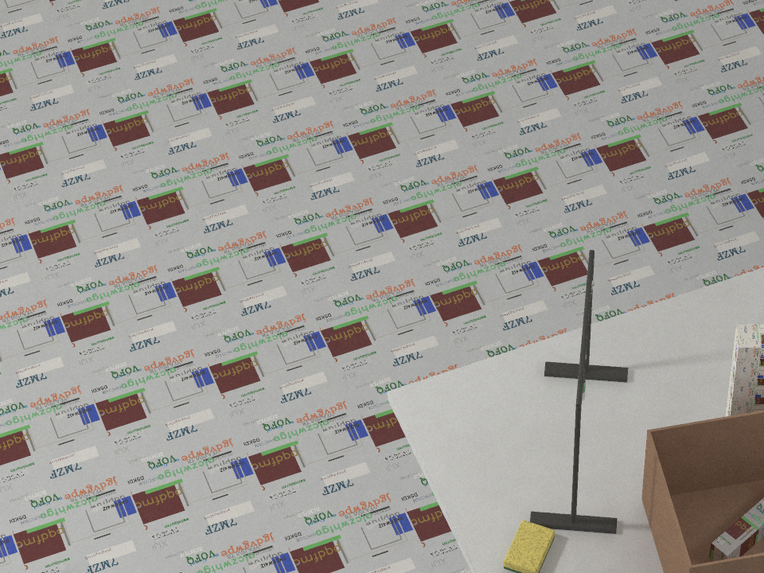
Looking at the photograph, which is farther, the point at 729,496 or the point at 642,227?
the point at 642,227

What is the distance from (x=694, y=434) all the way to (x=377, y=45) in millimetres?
2371

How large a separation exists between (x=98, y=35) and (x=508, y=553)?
260.9 cm

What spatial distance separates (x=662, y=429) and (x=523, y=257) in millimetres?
1719

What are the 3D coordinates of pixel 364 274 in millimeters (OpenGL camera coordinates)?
(-44, 30, -6382)

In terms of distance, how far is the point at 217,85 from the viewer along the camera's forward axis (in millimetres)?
6794

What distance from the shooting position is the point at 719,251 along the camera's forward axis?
639.2cm

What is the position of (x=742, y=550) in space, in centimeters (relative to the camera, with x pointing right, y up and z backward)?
(65.8, -48.1, -478.6)

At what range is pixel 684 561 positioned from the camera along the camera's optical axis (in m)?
4.566

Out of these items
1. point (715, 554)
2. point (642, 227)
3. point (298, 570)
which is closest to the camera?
point (715, 554)

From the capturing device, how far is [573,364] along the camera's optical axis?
507.8cm

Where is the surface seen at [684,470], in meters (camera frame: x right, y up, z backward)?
(0.557, -0.339, -4.833)

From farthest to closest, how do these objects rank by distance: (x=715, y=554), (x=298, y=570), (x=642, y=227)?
(x=642, y=227) > (x=298, y=570) > (x=715, y=554)

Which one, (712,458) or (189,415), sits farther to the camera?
(189,415)

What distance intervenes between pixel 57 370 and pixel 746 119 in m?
1.854

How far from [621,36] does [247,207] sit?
43.83 inches

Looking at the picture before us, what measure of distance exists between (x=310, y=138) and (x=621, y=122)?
0.791 metres

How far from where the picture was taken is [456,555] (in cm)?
586.2

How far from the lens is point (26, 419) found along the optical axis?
6137 mm

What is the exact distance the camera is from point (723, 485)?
4.896 metres

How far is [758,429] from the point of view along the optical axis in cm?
477.3

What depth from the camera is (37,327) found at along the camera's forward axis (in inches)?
248.41
